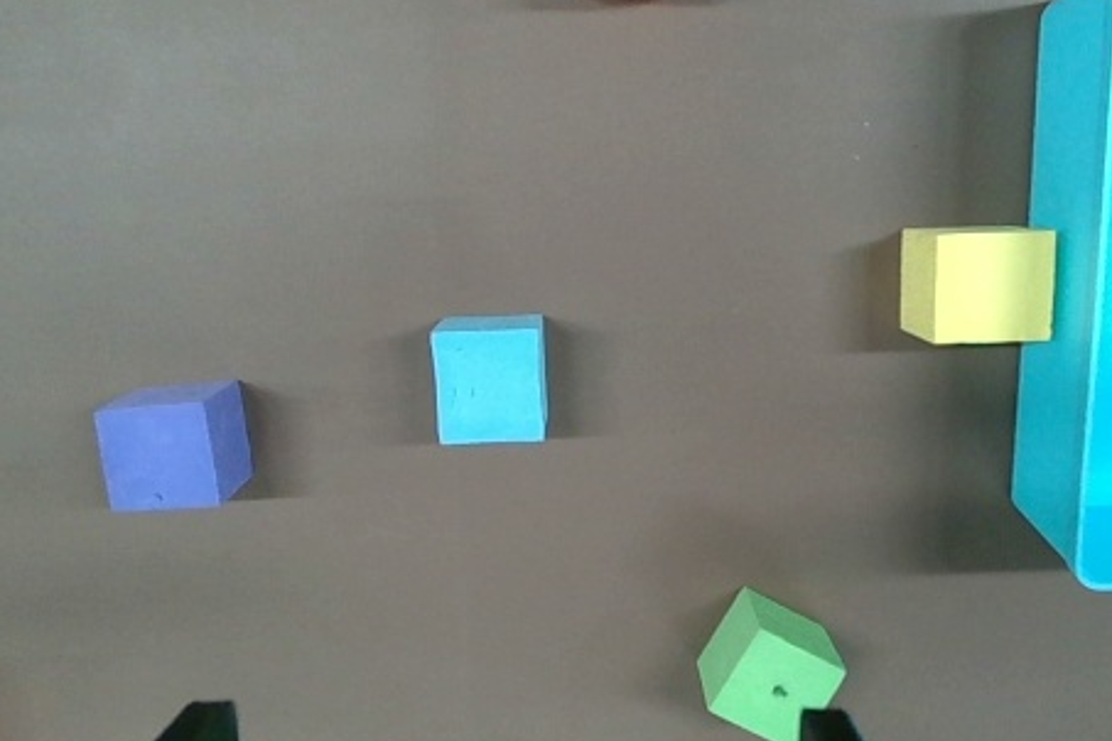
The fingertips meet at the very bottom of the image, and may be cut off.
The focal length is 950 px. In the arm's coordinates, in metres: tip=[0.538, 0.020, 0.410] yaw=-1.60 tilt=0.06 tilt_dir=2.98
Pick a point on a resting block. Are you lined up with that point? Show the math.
Resting block: at (173, 442)
Spot straight below the gripper: (571, 362)
Gap right in the picture ≈ -0.218 m
Gap up in the picture ≈ -0.032 m
Picture right, in the arm's axes = (cos(yaw), sin(yaw)) = (cos(-1.60), sin(-1.60)) = (-0.029, -1.000)
Picture up, in the arm's axes = (-sin(yaw), cos(yaw)) = (1.000, -0.029)
Move = gap right × picture right + gap up × picture up = -0.218 × (-0.029, -1.000) + (-0.032) × (1.000, -0.029) = (-0.026, 0.219) m
Target = tip + move = (0.538, 0.020) + (-0.026, 0.219) = (0.512, 0.239) m
Length of the move = √((-0.026)² + 0.219²) = 0.221 m
Lined up (within 0.02 m)? 0.221 ≥ 0.02, so no
